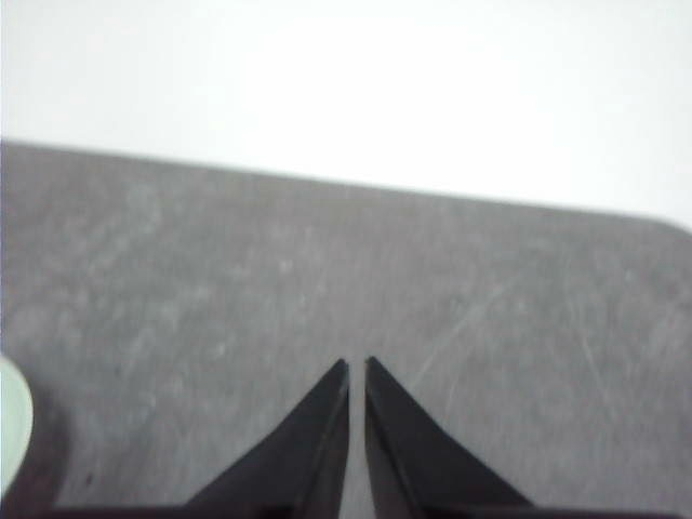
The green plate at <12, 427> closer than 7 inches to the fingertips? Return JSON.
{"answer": false}
